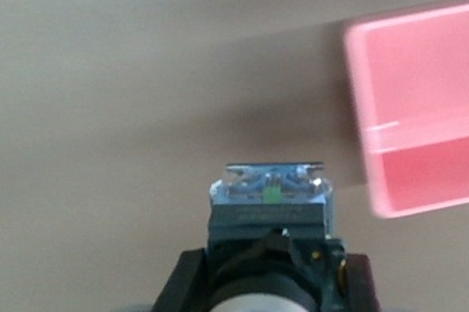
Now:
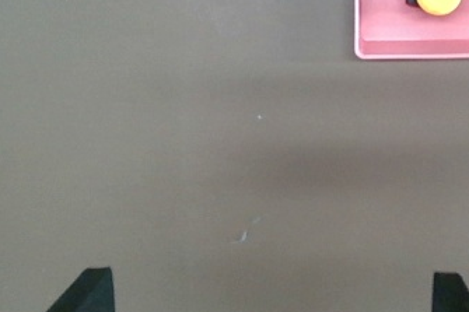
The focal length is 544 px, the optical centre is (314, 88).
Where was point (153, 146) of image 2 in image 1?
out of view
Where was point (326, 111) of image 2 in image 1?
hidden
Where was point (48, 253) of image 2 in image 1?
out of view
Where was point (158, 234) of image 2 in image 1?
out of view
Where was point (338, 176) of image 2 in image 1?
out of view
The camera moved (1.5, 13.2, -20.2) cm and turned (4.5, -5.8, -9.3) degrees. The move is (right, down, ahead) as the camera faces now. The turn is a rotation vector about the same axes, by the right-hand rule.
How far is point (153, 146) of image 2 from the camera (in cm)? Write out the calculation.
Same point in image 1: out of view, so can't triangulate
Estimated depth ~ 57.6 cm
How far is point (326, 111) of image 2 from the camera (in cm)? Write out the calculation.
Same point in image 1: hidden, so can't triangulate
Estimated depth ~ 56.4 cm
